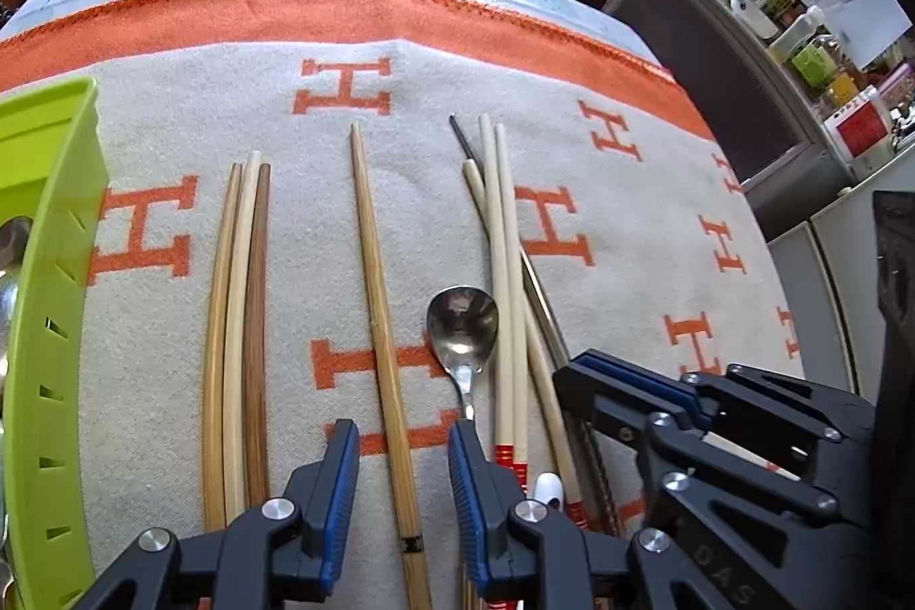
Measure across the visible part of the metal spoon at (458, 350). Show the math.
Physical span ~ 2.1 cm
Opposite edges: (432, 348), (491, 354)
Span in the image = sqrt((491 - 432)**2 + (354 - 348)**2) = 59 px
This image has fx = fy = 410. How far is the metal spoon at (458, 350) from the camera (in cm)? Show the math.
Depth = focal length * physical span / span in the image = 410 * 2.1 / 59 = 14.6 cm
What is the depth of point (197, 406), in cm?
11.9
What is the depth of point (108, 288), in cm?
12.1
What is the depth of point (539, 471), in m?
0.140
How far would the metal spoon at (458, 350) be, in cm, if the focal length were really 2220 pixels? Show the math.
Depth = focal length * physical span / span in the image = 2220 * 2.1 / 59 = 79.0 cm
